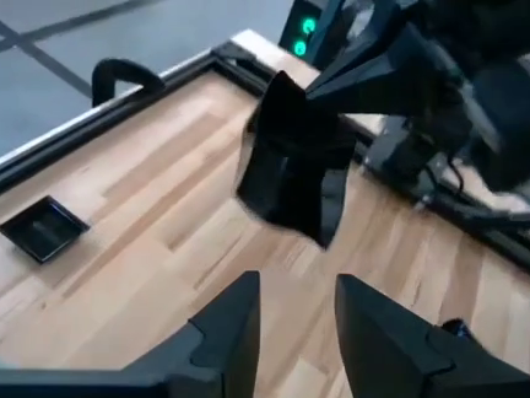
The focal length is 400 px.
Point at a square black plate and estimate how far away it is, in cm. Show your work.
Location: (43, 229)
Edges: (20, 248), (65, 207)
Apparent size = sqrt((65 - 20)^2 + (248 - 207)^2) = 61 px
Real size ≈ 5.9 cm
Distance from the camera = focal length * real size / apparent size = 400 * 5.9 / 61 = 38.7 cm
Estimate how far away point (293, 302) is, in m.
0.461
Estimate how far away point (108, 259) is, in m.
0.421
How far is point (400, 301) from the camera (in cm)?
51.0
